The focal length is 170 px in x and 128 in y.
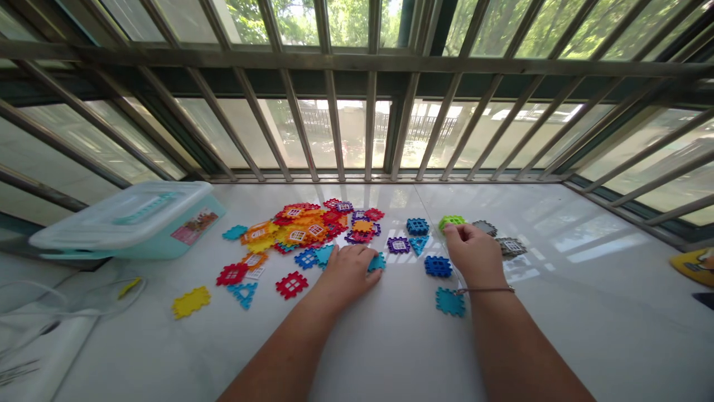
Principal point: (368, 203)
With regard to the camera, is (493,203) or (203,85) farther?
(493,203)

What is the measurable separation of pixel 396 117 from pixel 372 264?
1.803ft

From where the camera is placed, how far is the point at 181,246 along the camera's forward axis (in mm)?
405

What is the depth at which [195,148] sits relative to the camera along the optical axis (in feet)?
2.038

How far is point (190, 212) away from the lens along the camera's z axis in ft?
1.324

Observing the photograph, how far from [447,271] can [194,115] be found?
220.1 cm

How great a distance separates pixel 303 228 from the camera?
1.430 feet

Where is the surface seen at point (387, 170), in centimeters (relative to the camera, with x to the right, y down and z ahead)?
(7.6, -17.4, 68.4)

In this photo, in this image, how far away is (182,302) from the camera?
1.074 ft

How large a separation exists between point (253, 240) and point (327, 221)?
0.185m

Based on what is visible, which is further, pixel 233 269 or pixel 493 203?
pixel 493 203

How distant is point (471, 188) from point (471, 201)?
0.426 ft

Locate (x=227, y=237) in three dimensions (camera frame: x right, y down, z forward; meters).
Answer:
(-0.363, 0.116, 0.447)

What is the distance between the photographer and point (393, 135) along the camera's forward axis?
568 millimetres

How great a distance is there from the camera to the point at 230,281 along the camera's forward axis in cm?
35.6

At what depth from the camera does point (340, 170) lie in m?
0.616

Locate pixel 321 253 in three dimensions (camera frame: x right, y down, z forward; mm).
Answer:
(-110, 154, 408)

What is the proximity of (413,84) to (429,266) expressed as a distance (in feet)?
1.835

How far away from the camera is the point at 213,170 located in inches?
27.66

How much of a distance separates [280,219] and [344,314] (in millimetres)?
337
